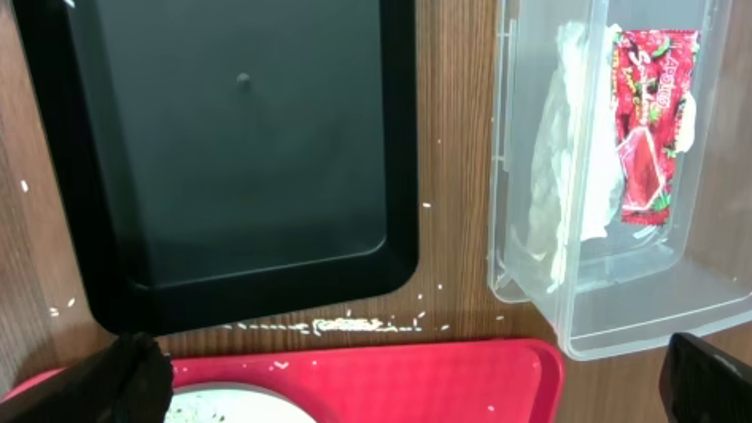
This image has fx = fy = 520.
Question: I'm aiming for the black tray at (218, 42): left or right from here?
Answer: Left.

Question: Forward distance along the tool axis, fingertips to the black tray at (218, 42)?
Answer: 8.6 in.

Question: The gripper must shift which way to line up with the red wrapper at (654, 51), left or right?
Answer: Right.

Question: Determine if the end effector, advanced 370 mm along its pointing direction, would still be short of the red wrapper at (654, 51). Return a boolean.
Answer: False

